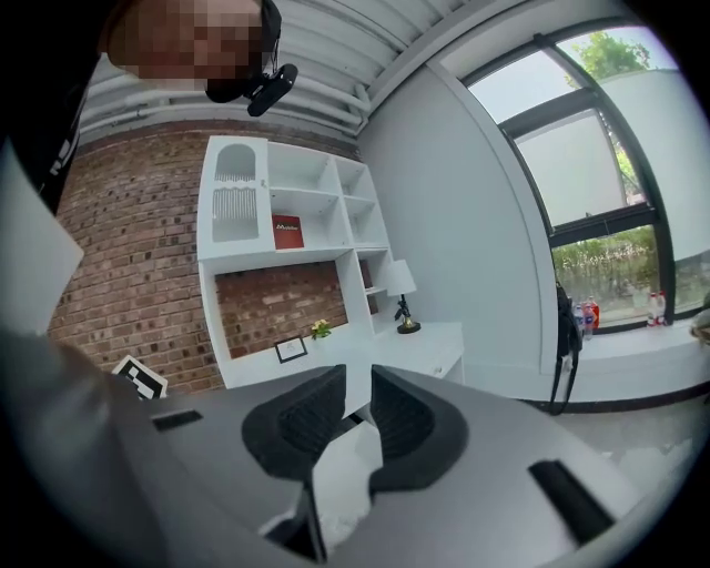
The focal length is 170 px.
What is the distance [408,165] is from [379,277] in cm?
93.9

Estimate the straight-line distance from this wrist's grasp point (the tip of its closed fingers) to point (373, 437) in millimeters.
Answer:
478

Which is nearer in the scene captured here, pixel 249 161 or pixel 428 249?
pixel 249 161

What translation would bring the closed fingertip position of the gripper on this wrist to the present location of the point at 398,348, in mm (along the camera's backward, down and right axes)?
(-598, 237, 188)

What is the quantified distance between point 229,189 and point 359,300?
2.792 ft

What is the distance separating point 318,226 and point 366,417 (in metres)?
1.063

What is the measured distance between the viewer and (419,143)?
1032 mm

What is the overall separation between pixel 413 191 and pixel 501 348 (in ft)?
4.214

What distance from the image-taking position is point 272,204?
81.3 centimetres

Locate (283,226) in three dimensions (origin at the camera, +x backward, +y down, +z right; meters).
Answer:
(-0.860, -0.316, -0.414)

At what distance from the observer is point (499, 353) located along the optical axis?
0.853 meters

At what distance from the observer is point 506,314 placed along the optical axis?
0.813 metres

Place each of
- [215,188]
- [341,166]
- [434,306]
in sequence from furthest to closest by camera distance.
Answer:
[434,306] > [341,166] > [215,188]

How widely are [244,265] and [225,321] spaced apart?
327 millimetres

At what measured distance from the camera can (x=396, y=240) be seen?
53.95 inches

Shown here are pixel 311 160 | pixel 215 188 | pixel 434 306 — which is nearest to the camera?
pixel 215 188

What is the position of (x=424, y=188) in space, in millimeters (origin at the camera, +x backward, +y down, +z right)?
(-1096, -709, 492)

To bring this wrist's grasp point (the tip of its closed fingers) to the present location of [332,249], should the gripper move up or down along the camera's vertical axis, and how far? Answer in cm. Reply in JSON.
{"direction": "up", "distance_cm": 23.1}

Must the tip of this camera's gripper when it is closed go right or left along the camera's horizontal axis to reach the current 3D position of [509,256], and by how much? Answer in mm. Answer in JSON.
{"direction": "right", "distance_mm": 881}

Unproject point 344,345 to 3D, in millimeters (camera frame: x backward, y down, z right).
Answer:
(-901, 346, -75)

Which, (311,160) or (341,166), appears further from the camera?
(341,166)

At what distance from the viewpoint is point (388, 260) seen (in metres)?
1.094

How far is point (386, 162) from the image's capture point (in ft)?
4.298

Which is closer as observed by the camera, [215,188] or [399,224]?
[215,188]

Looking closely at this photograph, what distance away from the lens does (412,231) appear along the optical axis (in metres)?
1.244

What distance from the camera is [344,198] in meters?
0.952

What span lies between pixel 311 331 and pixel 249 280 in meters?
0.483
